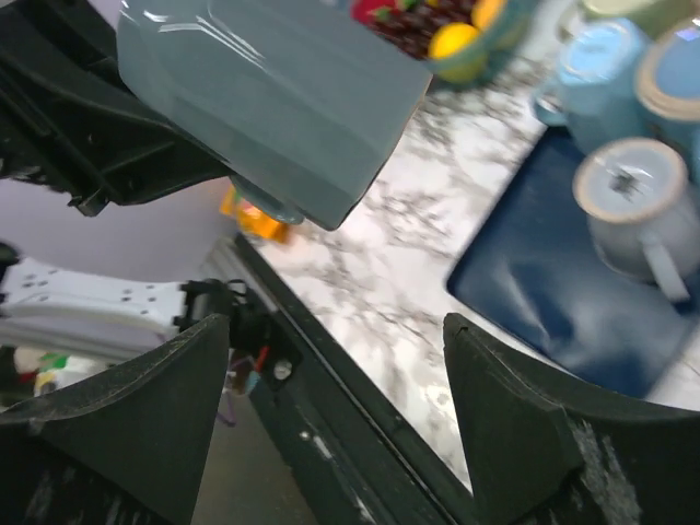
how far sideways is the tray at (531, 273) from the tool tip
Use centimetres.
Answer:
Right 18 centimetres
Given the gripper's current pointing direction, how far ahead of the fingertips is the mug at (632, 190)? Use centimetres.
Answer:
About 16 centimetres
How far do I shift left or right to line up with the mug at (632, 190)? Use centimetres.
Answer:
Right 21 centimetres
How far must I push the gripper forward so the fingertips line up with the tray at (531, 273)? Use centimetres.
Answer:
About 18 centimetres
